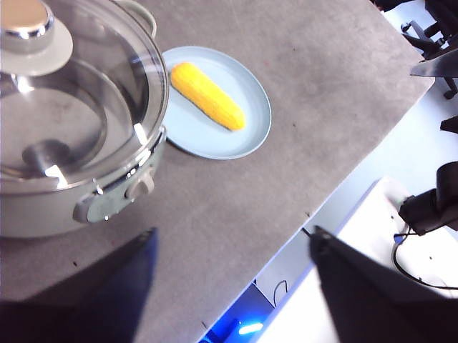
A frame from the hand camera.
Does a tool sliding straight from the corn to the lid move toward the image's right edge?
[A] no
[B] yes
[A] no
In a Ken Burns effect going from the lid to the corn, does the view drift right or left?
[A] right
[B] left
[A] right
